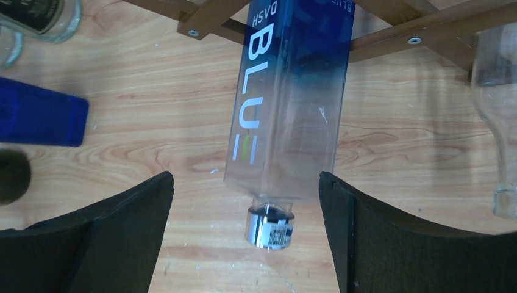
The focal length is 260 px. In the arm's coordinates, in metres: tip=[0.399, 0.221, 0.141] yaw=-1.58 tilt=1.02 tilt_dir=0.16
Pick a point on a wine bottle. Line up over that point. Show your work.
Wine bottle: at (44, 18)
Spot straight below the gripper: (254, 179)
Offset right in the image ~ -0.259 m
Offset up in the image ~ 0.178 m
Image right, in the arm's axes = (cos(yaw), sin(yaw)) = (cos(-1.58), sin(-1.58)) = (-0.009, -1.000)
Image up, in the arm's axes = (-sin(yaw), cos(yaw)) = (1.000, -0.009)
Move = offset right * image right + offset up * image up = -0.259 * (-0.009, -1.000) + 0.178 * (1.000, -0.009) = (0.180, 0.257) m
New position = tip + move = (0.399, 0.221) + (0.180, 0.257) = (0.579, 0.478) m
Length of the move = sqrt(0.180**2 + 0.257**2) = 0.314 m
Lined up before the move (within 0.02 m)? 0.314 >= 0.02, so no
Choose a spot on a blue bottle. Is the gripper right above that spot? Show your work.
Blue bottle: at (44, 114)
Spot straight below the gripper: (254, 179)
Offset right in the image ~ -0.237 m
Offset up in the image ~ 0.064 m
Image right, in the arm's axes = (cos(yaw), sin(yaw)) = (cos(-1.58), sin(-1.58)) = (-0.009, -1.000)
Image up, in the arm's axes = (-sin(yaw), cos(yaw)) = (1.000, -0.009)
Move = offset right * image right + offset up * image up = -0.237 * (-0.009, -1.000) + 0.064 * (1.000, -0.009) = (0.066, 0.236) m
New position = tip + move = (0.399, 0.221) + (0.066, 0.236) = (0.465, 0.457) m
Length of the move = sqrt(0.066**2 + 0.236**2) = 0.245 m
Lined up (within 0.02 m)? 0.245 >= 0.02, so no
